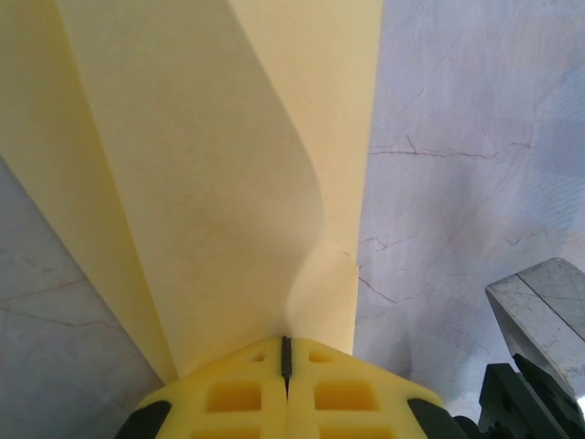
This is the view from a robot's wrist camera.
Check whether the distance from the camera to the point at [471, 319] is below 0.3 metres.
yep
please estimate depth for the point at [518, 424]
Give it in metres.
0.136 metres
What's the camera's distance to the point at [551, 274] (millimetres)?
109 millimetres
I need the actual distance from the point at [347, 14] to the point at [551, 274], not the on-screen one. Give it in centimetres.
9.1 centimetres
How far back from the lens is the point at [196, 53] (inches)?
2.4 inches
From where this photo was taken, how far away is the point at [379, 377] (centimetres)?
7.0 centimetres
